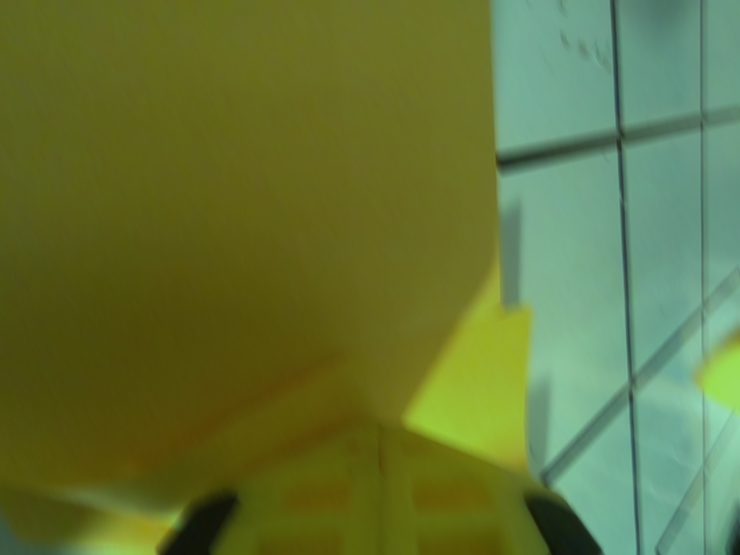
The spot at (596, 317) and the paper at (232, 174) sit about 139 mm from each other.
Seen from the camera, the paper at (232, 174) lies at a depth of 71 mm.
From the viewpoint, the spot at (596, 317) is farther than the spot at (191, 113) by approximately 95 mm.
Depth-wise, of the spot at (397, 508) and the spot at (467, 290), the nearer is the spot at (397, 508).
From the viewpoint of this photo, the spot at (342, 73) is 82 mm away.
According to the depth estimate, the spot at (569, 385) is 152 mm from the camera.
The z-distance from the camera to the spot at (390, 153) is 90 mm.
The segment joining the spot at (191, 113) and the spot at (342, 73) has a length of 30 mm.
